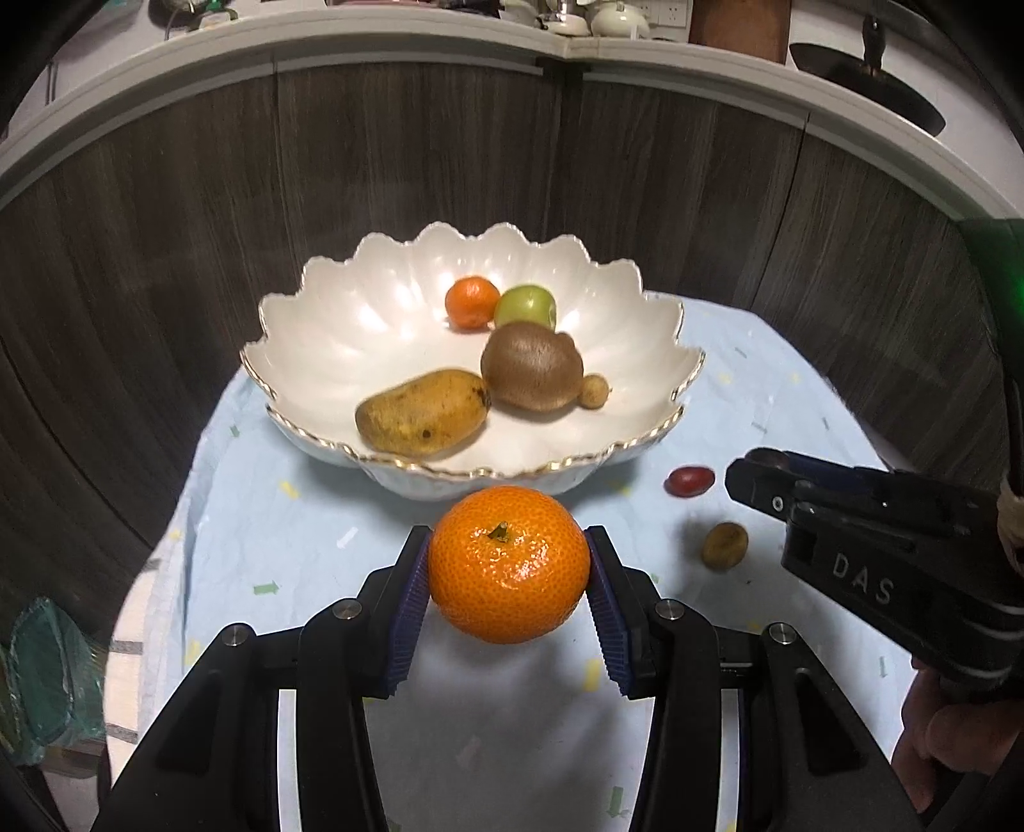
Operator: Which way across the photo must the red date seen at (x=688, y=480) be dragged so that it reaches the orange seen at (x=506, y=555)? Answer right or left.
Robot: left
Operator: Based on the photo, is the orange seen at (x=506, y=555) narrow enough to grip with fingers that open to 6.8 centimeters?
Robot: Yes.
Operator: In this wrist-camera image, is the orange seen at (x=506, y=555) farther from the camera than the red date or closer to it?
Robot: closer
